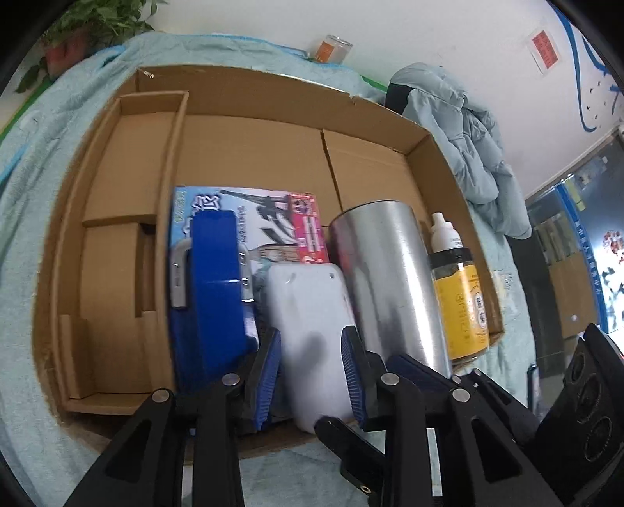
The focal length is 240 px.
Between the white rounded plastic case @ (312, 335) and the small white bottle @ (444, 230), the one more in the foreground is the white rounded plastic case.
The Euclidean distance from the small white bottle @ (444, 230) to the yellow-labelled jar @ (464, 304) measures 0.136 meters.
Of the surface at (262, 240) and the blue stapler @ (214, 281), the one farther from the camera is the surface at (262, 240).
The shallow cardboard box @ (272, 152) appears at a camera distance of 0.266 meters.
